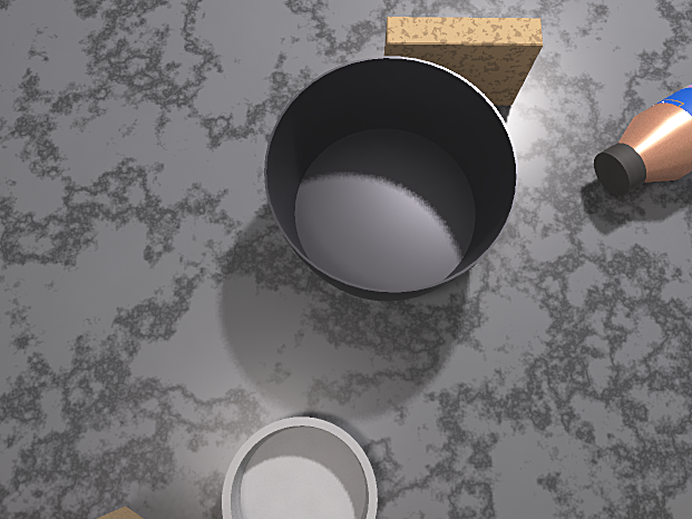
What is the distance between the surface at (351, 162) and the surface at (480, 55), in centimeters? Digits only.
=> 10.4
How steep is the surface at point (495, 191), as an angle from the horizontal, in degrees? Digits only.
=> 83
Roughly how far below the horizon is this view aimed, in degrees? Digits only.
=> 76
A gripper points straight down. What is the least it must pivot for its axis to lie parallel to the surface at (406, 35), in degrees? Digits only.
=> 90
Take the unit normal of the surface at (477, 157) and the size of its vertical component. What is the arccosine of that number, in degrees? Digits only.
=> 82
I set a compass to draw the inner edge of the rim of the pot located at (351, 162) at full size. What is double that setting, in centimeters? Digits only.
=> 13.3
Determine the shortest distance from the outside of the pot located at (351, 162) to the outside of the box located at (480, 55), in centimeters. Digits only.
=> 1.2
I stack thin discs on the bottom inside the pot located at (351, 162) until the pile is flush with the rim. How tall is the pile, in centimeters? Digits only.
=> 6.9
